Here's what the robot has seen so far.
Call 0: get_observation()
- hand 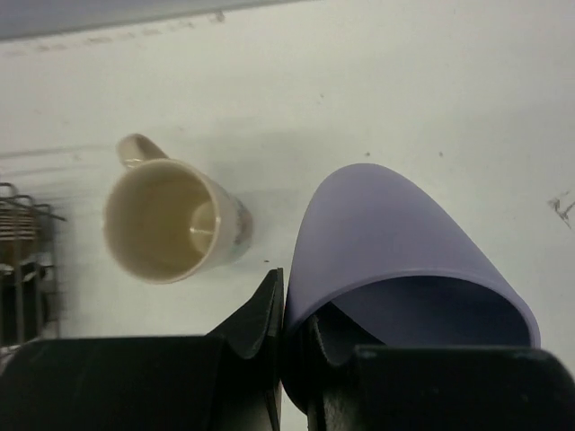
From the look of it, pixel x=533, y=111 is 0.358 m from the camera.
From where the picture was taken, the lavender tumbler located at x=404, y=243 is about 0.103 m away.
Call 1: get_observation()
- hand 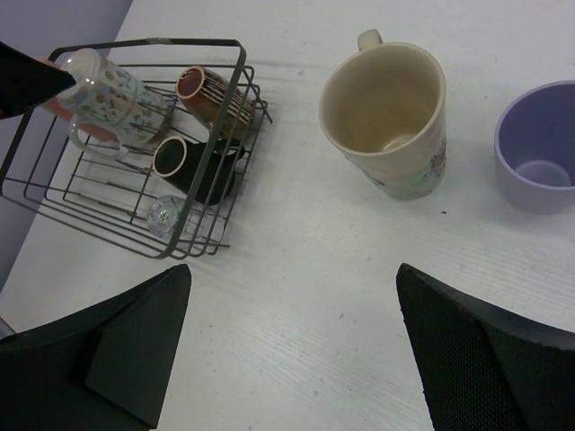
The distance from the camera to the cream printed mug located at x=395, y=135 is 0.366 m.
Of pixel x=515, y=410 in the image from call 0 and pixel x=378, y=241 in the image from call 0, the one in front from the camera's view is pixel x=515, y=410 in the image from call 0.
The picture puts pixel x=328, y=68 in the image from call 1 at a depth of 0.447 m.
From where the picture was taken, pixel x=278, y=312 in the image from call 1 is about 0.395 m away.
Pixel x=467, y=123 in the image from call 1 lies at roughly 0.354 m from the camera.
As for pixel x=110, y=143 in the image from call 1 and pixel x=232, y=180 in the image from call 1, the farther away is pixel x=110, y=143 in the image from call 1.
